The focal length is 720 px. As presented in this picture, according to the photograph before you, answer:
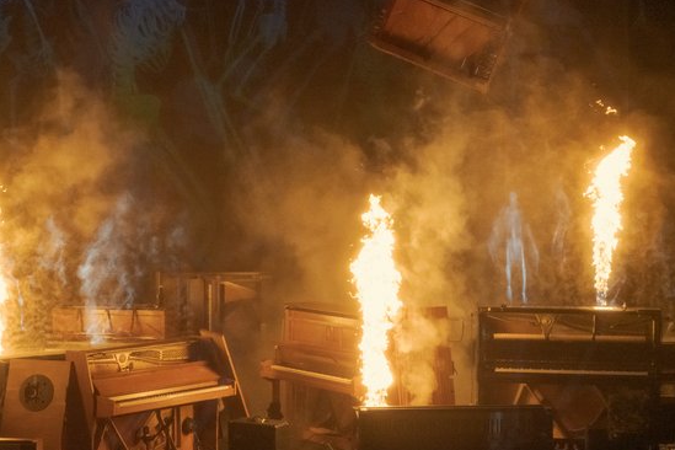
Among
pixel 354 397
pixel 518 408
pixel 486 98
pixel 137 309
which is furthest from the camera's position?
pixel 486 98

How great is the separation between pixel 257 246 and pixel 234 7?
15.2ft

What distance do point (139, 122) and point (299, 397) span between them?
7.03 m

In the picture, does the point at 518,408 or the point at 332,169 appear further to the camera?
the point at 332,169

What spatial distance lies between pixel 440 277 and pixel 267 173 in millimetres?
3860

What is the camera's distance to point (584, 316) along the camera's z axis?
8.65 m

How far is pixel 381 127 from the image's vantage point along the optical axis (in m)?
13.1

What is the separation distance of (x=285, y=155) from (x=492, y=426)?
26.5 ft

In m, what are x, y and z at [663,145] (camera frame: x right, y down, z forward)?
(4.96, -1.21, 11.32)

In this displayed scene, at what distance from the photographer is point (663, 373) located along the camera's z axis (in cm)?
760

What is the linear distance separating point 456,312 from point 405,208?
6.20 ft

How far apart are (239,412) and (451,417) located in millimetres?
2820

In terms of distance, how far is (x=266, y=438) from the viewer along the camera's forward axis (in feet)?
23.6

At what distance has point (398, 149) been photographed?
12.7 meters

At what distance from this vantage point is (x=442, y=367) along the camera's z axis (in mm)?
8165

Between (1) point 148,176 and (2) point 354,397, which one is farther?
(1) point 148,176

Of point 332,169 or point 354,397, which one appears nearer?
point 354,397

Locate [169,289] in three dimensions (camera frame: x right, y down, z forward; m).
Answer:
(-2.49, 0.95, 10.46)

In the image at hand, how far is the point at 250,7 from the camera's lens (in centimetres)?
1384

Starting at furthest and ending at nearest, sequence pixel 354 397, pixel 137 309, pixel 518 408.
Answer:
pixel 137 309 → pixel 354 397 → pixel 518 408

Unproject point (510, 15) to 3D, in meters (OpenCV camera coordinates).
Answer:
(2.01, -2.43, 8.54)

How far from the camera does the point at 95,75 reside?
13.4 metres

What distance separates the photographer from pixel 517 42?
12.1 meters
